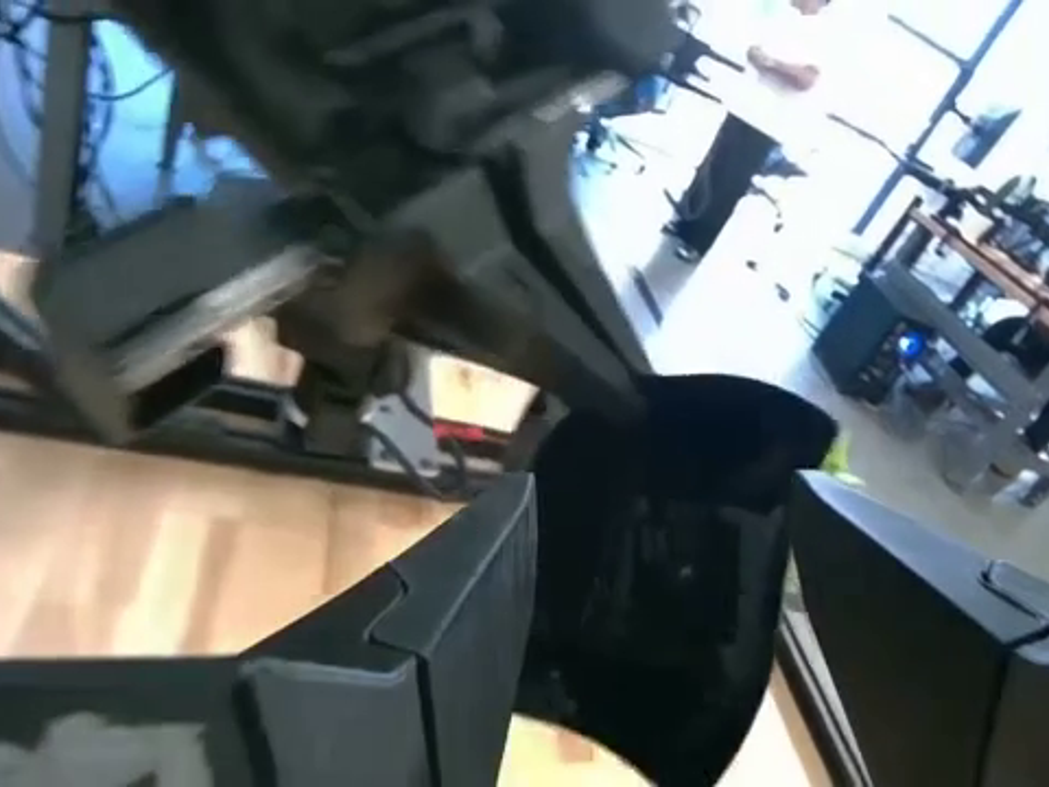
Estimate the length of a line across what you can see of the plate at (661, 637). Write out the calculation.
Physical size ≈ 9.3 cm
Opposite edges: (604, 746), (705, 375)
Apparent size = √((705 − 604)² + (746 − 375)²) = 385 px
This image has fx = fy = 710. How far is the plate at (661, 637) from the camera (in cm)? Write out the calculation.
Depth = focal length × physical size / apparent size = 710 × 9.3 / 385 = 17.2 cm
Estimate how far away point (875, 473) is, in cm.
298.9
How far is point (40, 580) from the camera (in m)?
0.368
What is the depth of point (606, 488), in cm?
18.7
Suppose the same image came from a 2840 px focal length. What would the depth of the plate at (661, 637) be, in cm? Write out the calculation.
Depth = focal length × physical size / apparent size = 2840 × 9.3 / 385 = 68.6 cm
